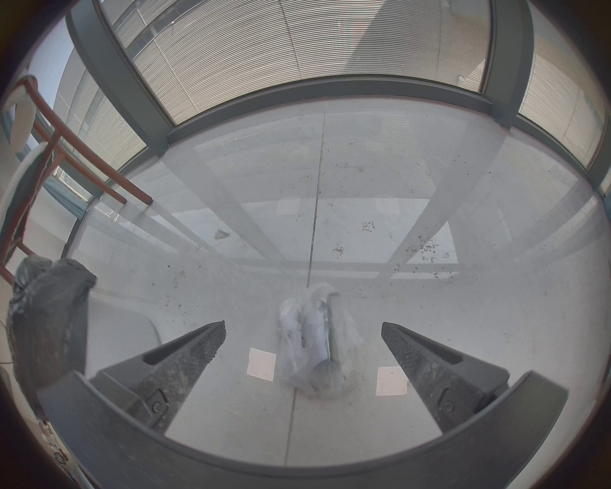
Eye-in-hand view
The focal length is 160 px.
| distance camera to point (227, 308) | 20.1 cm. |
| point (315, 269) camera distance | 19.7 cm. |
| point (279, 341) range from camera | 17.1 cm. |
| point (395, 131) range from camera | 27.1 cm. |
| point (349, 117) farther than point (201, 251) by | 7.0 cm. |
| sensor-to-point (200, 157) distance | 39.9 cm. |
| point (227, 308)–point (349, 117) distance | 45.3 cm. |
| est. distance point (201, 251) to point (200, 157) | 33.3 cm. |
